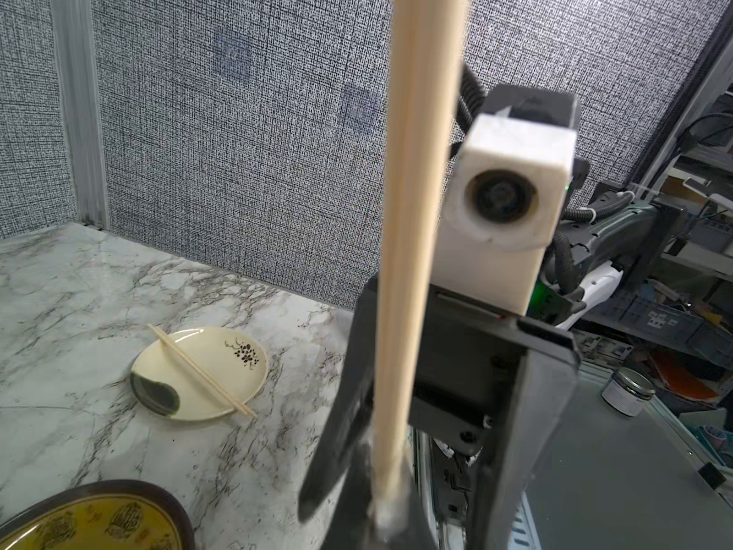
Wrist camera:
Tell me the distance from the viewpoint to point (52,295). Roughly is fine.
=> 43cm
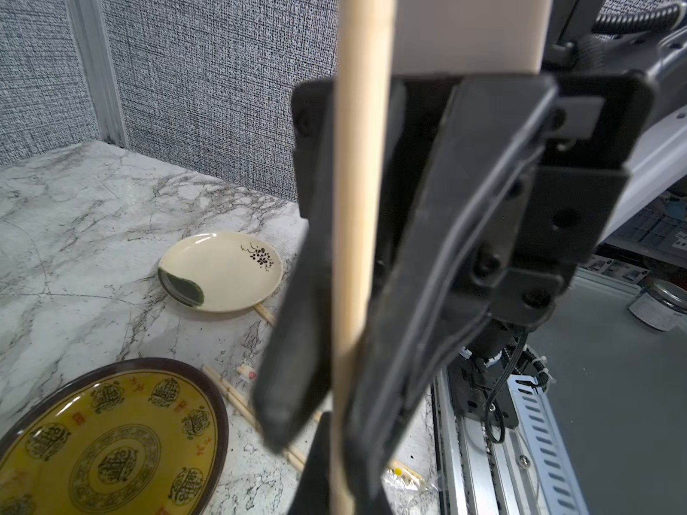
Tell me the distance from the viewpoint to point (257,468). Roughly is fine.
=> 22cm
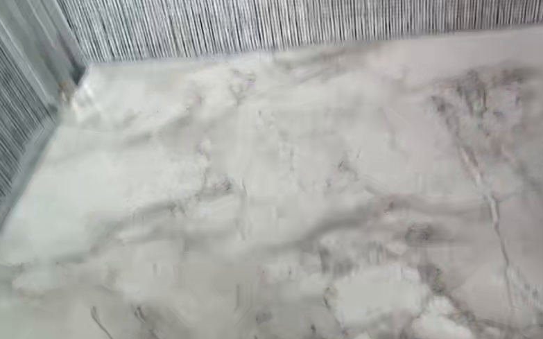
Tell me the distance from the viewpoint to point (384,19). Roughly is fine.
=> 45cm
